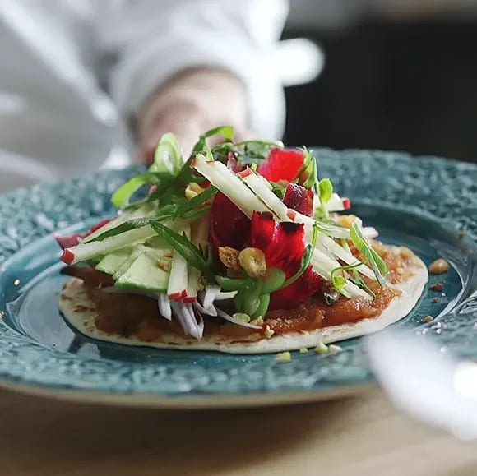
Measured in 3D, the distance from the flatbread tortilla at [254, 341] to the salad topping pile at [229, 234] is 4.3 centimetres.
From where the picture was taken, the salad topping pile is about 50.6 centimetres away.
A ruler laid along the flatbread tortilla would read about 12.6 centimetres.
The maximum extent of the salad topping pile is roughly 12.2 centimetres.
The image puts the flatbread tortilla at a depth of 49.0 centimetres.
